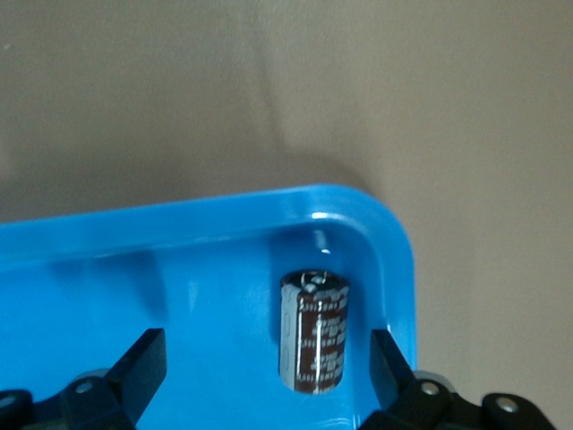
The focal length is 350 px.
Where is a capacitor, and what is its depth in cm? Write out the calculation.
Pixel: (313, 295)
Endpoints: (312, 393), (315, 270)
Span in the image = √((315 - 312)² + (393 - 270)²) = 123 px
Physical span ≈ 5.3 cm
Depth = focal length × physical span / span in the image = 350 × 5.3 / 123 = 15.1 cm
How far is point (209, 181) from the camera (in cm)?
15.4
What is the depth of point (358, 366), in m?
0.170
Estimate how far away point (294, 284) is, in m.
0.146
